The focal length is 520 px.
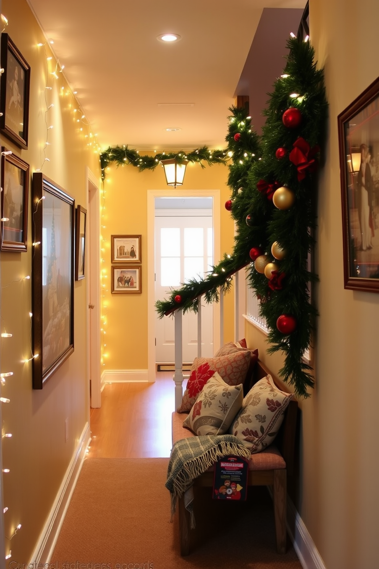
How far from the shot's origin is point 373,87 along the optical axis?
4.50 feet

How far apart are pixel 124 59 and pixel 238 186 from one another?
3.44 ft

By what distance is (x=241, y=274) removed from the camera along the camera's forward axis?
4031 millimetres

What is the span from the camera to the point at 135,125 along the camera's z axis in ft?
15.8

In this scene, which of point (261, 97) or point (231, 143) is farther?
point (261, 97)

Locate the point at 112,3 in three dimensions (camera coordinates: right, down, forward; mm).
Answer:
(-367, -1344, 2504)

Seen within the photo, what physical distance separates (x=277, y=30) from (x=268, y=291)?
1770 mm

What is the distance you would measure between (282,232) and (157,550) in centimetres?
165

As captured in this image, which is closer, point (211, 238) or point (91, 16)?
point (91, 16)

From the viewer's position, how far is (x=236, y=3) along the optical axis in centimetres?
253

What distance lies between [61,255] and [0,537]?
1.71 meters

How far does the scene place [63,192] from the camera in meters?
3.02

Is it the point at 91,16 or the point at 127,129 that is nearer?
the point at 91,16

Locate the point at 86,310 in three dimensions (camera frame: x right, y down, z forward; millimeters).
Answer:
(-828, 207, 4203)

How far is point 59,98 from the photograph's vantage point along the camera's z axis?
10.4ft

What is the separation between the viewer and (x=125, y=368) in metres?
6.16

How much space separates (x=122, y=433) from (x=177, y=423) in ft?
4.90

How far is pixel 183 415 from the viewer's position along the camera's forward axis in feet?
10.3

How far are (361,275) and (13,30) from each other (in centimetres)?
169

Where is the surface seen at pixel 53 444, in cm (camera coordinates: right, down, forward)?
(-72, 85, 279)

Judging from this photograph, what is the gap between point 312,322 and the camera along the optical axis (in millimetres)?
2127

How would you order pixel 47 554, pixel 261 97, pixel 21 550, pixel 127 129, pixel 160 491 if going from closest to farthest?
pixel 21 550 → pixel 47 554 → pixel 160 491 → pixel 261 97 → pixel 127 129

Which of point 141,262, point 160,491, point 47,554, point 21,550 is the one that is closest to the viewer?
point 21,550
